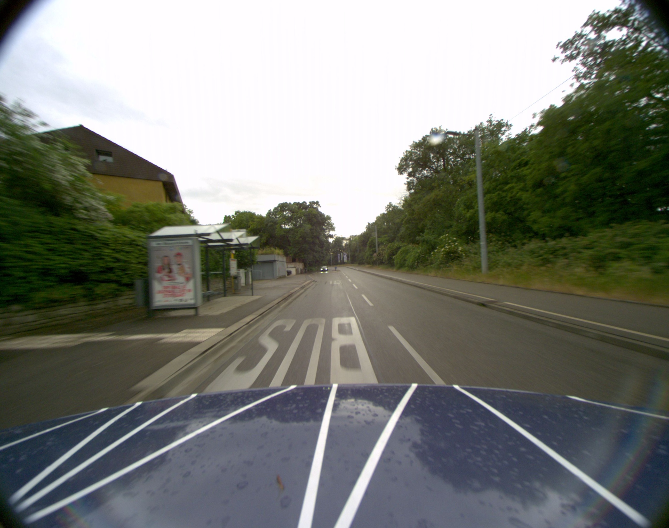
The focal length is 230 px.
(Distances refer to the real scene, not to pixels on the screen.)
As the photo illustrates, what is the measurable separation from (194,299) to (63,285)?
3.45 metres

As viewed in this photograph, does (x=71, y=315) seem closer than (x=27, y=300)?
No

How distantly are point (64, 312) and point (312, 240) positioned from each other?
5645cm

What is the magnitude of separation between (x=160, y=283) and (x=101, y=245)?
2.38 meters

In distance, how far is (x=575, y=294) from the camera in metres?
7.77

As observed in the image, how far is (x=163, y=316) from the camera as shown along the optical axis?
7631 mm

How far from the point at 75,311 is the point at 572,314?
13.5 metres

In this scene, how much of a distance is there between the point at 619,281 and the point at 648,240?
2.18 m

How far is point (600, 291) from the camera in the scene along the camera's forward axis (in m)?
7.20

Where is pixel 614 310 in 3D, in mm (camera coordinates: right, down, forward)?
(7340, 1151, 6175)

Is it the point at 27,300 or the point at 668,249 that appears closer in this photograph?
the point at 27,300

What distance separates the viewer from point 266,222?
56.7 meters

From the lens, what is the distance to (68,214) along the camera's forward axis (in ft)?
24.8

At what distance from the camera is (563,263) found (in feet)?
33.0

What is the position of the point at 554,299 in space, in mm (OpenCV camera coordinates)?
(7283, 1102, 7841)

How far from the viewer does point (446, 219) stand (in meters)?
23.9

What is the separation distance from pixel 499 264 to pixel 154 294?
1612 centimetres

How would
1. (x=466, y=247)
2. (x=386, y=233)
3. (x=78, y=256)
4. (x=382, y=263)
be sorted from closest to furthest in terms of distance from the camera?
(x=78, y=256) < (x=466, y=247) < (x=382, y=263) < (x=386, y=233)

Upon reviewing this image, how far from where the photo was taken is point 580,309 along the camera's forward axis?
6.46 meters

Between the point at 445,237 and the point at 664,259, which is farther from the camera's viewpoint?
the point at 445,237

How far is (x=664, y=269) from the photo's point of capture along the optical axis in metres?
7.11

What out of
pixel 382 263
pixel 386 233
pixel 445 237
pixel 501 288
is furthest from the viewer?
pixel 386 233

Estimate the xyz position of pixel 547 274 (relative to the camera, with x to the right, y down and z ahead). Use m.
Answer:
(8.78, 0.32, 9.75)
